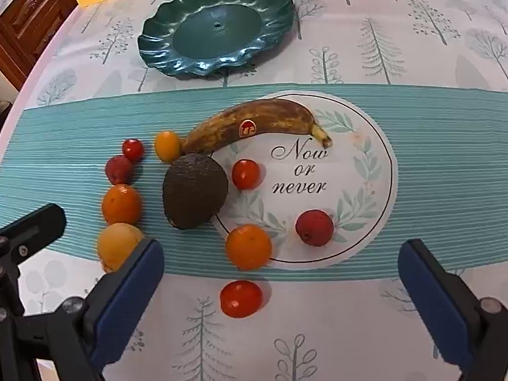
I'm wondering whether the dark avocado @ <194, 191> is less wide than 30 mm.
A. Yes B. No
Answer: B. No
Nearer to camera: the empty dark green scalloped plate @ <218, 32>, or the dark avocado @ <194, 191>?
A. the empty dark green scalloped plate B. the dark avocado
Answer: B. the dark avocado
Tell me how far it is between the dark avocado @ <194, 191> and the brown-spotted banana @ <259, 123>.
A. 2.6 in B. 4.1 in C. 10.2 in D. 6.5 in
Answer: B. 4.1 in
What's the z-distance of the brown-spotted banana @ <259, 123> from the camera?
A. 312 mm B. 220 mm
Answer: A. 312 mm
